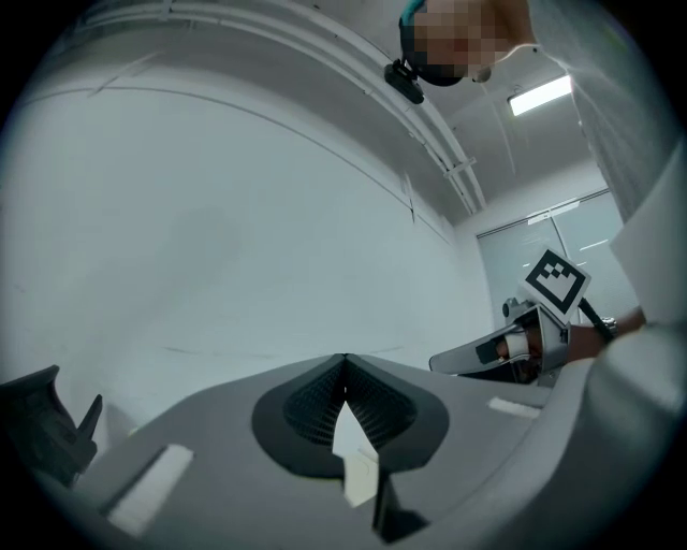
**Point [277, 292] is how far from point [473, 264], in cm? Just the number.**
231.0

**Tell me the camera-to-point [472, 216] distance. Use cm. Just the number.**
187.2

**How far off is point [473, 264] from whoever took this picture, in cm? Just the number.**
176.6

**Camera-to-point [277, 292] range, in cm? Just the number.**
48.4

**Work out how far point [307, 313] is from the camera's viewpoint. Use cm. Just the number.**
52.7

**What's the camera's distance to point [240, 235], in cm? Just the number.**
45.0

